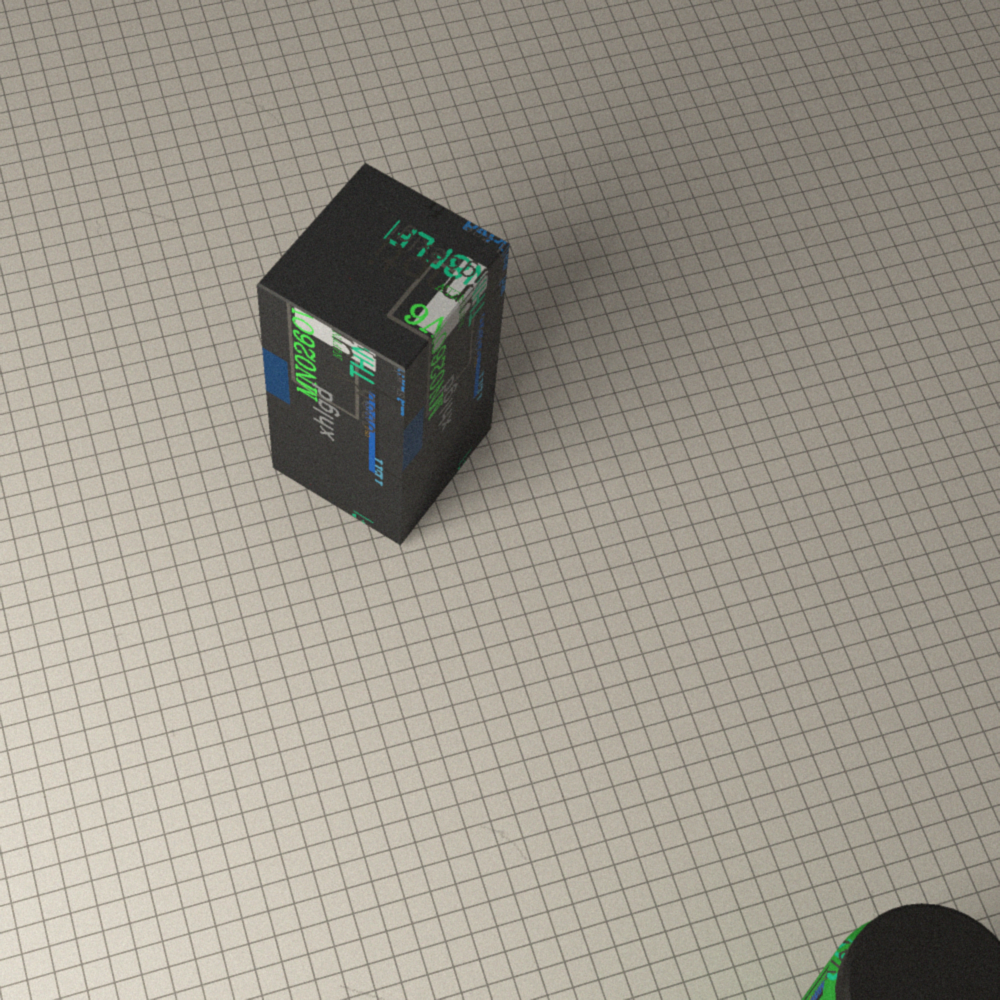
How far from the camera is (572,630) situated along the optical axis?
812mm

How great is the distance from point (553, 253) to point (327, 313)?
0.209 m

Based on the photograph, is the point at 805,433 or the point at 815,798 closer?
the point at 815,798

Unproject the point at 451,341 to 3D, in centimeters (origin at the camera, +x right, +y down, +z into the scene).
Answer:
(-1.8, -5.9, 73.8)

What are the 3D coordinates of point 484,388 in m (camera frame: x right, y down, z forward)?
(-0.006, -0.045, 0.812)

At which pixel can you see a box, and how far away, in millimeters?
(382, 350), 711 millimeters

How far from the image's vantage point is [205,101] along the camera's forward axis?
0.934 meters

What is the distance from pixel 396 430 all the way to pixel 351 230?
76mm

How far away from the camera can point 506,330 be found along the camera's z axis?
88.1 centimetres

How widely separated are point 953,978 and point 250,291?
42.9 centimetres

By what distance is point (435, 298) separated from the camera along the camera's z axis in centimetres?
72.3

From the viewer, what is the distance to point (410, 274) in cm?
72.8

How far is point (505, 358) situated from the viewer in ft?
2.866

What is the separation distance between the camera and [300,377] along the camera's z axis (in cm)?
76.0

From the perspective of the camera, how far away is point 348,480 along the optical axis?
31.72 inches

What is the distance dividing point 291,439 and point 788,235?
0.261 meters

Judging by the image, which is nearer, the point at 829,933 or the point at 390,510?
the point at 829,933

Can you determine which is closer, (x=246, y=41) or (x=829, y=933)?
(x=829, y=933)
